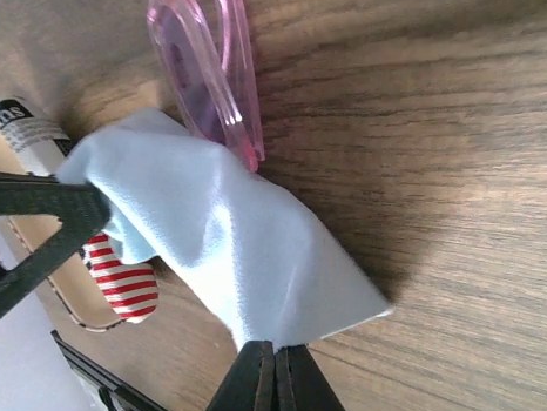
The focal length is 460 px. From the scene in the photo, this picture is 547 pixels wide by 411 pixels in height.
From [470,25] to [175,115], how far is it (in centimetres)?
14.1

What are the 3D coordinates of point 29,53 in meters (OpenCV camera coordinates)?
(-0.157, -0.098, 0.290)

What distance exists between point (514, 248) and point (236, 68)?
0.373ft

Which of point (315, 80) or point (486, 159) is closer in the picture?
point (486, 159)

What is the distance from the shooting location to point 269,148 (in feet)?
0.61

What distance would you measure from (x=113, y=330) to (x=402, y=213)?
0.39m

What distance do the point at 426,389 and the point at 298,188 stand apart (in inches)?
4.01

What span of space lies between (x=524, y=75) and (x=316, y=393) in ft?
0.31

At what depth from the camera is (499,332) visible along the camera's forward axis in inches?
6.18

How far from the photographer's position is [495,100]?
4.79 inches

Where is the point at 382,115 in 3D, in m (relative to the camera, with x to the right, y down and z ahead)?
(0.035, -0.029, 0.146)

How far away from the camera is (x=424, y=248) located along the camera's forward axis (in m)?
0.16

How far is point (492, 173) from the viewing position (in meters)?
0.13

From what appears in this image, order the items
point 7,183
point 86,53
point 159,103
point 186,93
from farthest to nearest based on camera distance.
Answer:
point 86,53 > point 159,103 > point 186,93 > point 7,183

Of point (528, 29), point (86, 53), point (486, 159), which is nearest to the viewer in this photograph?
point (528, 29)

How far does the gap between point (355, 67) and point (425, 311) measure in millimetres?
95

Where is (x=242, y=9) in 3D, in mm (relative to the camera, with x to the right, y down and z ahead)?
(-11, -70, 162)

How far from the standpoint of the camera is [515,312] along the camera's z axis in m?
0.15

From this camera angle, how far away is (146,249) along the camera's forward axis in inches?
6.64

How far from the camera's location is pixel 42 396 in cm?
70.9

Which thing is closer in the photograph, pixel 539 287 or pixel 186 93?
pixel 539 287

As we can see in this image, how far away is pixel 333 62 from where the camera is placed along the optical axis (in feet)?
0.49
